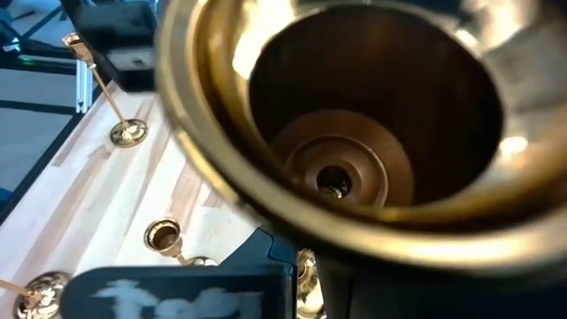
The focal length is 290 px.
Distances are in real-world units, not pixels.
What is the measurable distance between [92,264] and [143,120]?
0.917ft

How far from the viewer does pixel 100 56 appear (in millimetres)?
153

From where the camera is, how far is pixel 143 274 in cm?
3.4

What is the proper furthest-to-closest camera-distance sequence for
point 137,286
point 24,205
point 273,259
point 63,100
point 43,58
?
point 43,58, point 63,100, point 24,205, point 273,259, point 137,286

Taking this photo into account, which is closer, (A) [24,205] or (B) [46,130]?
(A) [24,205]

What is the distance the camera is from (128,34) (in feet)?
0.468

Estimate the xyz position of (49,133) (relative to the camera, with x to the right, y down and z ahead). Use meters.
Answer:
(-0.434, -0.046, 0.532)

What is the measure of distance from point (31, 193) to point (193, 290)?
1.881 ft

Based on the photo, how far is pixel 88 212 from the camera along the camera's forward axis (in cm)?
43.9

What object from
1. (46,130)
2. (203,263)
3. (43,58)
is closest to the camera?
(203,263)

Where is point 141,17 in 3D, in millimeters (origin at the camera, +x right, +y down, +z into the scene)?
(-68, -68, 138)

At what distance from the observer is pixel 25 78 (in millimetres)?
626

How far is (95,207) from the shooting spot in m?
0.443

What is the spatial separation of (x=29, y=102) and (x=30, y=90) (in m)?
0.041

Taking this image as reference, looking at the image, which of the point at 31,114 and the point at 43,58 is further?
the point at 43,58

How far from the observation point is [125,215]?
438 millimetres

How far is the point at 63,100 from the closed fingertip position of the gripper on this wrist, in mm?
678

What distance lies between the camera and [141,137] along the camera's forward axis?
1.740 feet

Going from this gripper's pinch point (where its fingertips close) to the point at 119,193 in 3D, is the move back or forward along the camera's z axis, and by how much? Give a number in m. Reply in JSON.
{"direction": "forward", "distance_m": 0.351}

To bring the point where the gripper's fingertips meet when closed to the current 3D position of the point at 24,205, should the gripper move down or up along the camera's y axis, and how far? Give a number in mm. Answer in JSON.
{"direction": "down", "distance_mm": 55}

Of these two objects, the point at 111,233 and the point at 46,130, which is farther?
the point at 46,130

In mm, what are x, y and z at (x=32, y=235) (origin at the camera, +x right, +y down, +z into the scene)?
(-361, 112, 413)

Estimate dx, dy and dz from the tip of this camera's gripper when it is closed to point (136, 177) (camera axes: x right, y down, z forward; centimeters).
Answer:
(-25.3, 1.5, 37.1)

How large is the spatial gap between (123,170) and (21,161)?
180mm

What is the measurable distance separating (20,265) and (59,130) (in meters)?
0.255

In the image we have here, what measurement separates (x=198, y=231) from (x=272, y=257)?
15.55 inches

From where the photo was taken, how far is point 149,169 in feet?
1.611
